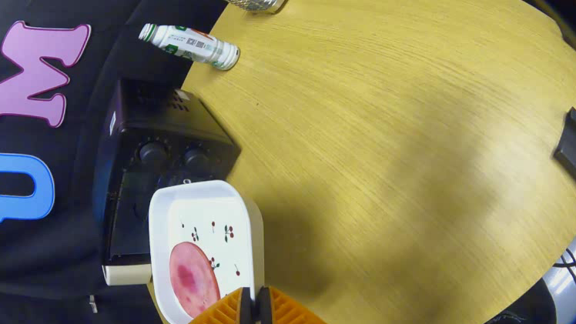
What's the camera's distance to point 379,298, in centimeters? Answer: 21.9 centimeters
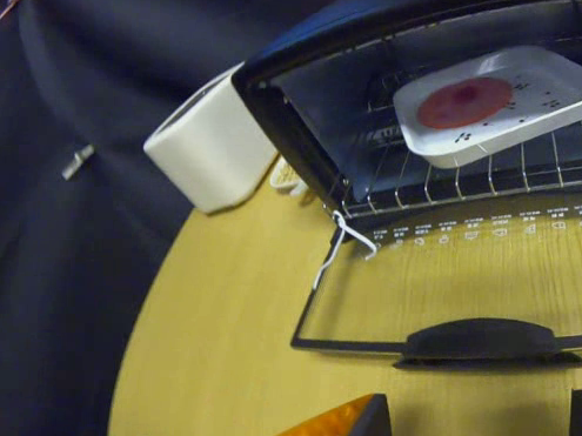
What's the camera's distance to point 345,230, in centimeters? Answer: 30.7 centimeters
